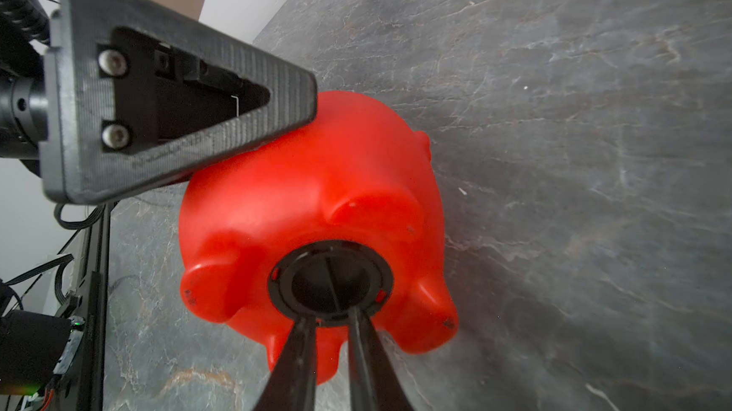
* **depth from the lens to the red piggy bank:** 80 millimeters
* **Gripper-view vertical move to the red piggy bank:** up
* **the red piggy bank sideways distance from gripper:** left by 6 millimeters
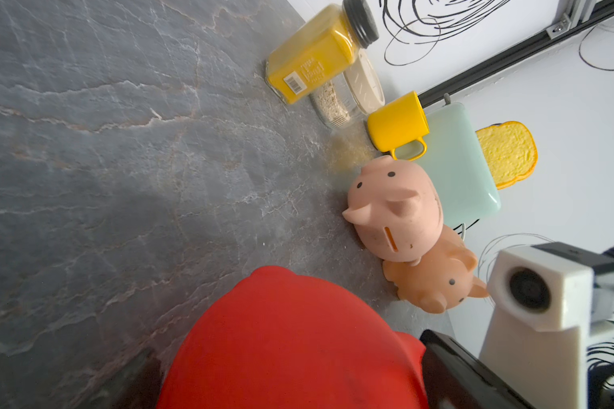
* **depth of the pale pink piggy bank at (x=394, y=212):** 279 millimeters
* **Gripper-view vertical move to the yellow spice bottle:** up
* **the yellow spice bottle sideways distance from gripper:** right by 30 millimeters
